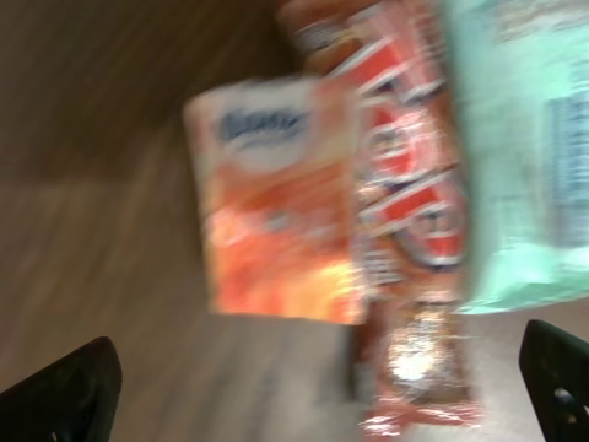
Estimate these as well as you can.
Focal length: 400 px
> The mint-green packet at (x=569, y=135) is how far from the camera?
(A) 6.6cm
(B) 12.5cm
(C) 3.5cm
(B)
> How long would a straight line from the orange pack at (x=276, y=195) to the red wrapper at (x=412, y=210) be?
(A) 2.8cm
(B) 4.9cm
(B)
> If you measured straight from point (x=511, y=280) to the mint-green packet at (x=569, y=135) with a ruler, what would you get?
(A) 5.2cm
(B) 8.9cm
(A)
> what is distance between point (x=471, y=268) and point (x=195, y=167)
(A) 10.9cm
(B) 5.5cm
(A)
